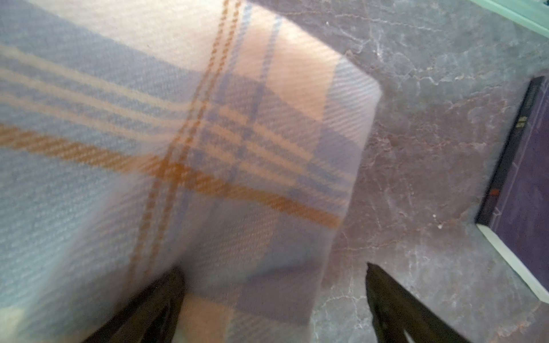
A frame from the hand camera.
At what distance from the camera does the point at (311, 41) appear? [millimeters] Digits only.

132

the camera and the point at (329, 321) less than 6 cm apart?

no

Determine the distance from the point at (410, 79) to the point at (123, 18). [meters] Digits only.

0.199

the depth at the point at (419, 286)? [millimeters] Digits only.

153

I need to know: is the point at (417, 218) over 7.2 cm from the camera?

yes

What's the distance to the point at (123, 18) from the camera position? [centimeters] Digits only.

9.2

